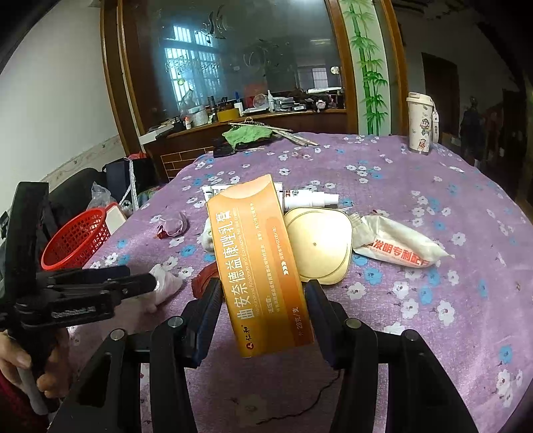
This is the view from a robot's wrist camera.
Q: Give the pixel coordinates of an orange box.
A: (260, 266)
